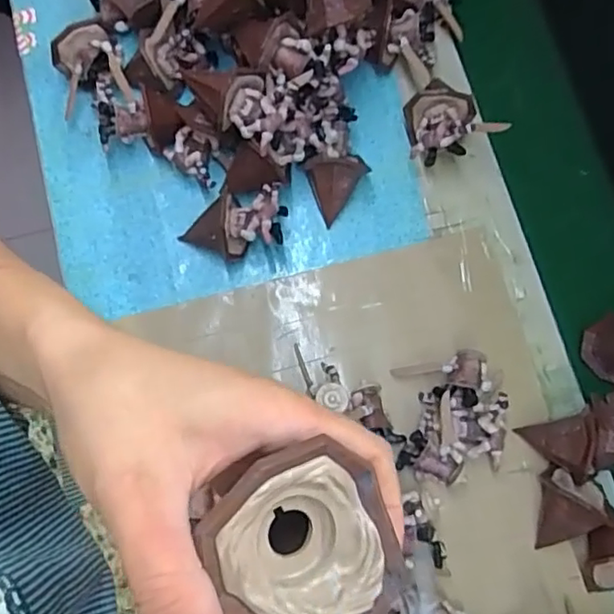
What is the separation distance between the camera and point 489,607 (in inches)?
20.52

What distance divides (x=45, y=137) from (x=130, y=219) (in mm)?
131

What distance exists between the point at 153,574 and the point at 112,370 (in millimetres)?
65

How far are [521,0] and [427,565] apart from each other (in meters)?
0.576

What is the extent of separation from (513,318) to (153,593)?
0.477 metres

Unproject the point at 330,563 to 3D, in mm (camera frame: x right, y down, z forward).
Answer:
(8, 83, 198)

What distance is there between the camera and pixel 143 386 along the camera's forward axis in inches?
7.73

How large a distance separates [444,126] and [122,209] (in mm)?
319

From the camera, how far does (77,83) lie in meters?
0.618

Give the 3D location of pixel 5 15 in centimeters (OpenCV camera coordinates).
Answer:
(-77.2, -74.5, 155.4)

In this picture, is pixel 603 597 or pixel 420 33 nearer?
pixel 603 597

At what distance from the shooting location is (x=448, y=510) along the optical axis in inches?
21.11

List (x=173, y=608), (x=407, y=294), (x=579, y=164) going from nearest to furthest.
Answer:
(x=173, y=608) → (x=407, y=294) → (x=579, y=164)

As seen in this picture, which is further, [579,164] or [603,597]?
[579,164]

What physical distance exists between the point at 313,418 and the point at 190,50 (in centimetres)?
48.9

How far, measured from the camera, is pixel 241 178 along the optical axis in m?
0.574

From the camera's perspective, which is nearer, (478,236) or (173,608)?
(173,608)

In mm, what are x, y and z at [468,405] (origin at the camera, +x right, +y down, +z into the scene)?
(137, 84, 520)

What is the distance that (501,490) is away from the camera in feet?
1.779

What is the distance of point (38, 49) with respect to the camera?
0.650 metres

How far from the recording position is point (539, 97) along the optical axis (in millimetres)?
646

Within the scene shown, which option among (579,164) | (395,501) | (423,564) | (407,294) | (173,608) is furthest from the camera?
(579,164)

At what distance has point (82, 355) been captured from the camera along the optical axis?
0.208m
